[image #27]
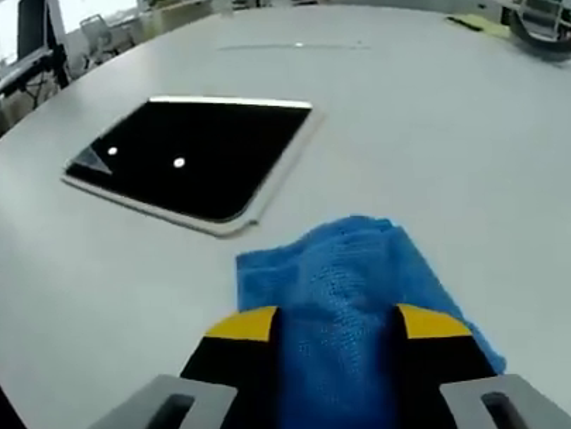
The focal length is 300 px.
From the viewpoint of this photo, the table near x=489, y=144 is twenty centimetres away.
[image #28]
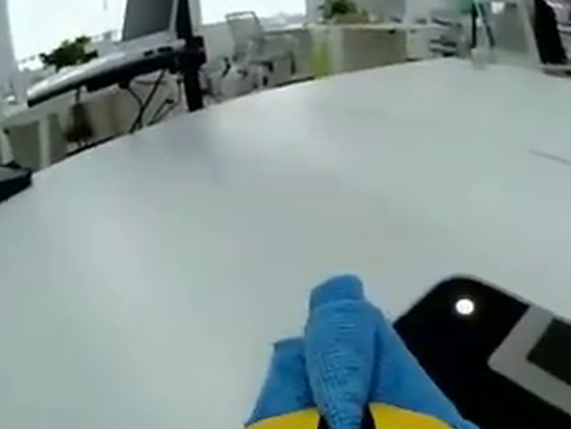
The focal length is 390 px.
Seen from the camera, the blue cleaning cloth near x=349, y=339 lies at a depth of twelve centimetres.
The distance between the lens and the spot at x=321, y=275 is twenty centimetres.
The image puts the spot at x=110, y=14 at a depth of three hundred eighty-two centimetres.
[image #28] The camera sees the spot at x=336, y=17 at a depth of three hundred seventy-one centimetres.
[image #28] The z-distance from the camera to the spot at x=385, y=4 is five hundred seventy-one centimetres.
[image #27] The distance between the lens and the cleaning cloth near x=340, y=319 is ten centimetres.
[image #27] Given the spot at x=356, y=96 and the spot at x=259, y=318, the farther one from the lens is the spot at x=356, y=96.
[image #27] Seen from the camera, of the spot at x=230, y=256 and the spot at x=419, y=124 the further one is the spot at x=419, y=124.
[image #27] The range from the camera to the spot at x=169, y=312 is fourteen centimetres.
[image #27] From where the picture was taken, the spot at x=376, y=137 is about twenty-two centimetres away.
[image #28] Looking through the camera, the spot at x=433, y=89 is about fifty-eight centimetres away.
